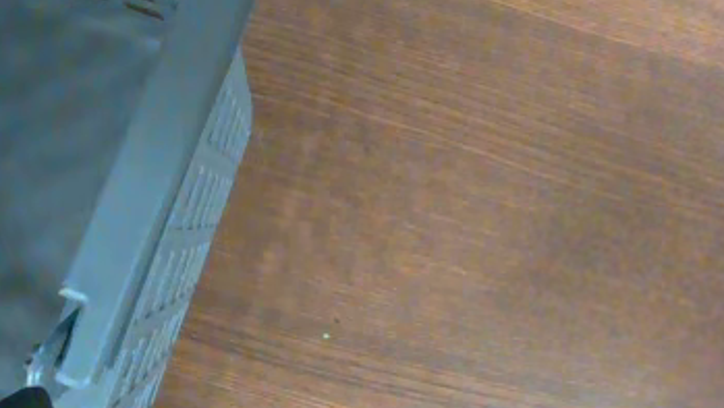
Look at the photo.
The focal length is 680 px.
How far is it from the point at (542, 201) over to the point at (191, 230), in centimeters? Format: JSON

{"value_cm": 23.4}

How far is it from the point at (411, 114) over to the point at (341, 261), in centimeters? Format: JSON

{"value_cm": 10.7}

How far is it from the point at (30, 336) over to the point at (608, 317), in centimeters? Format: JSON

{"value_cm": 36.0}

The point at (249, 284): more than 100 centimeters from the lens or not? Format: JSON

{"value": false}

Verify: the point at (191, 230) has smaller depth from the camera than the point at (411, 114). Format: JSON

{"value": true}

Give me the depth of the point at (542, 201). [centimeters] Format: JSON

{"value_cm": 44.0}

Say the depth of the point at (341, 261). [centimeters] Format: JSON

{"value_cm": 43.9}

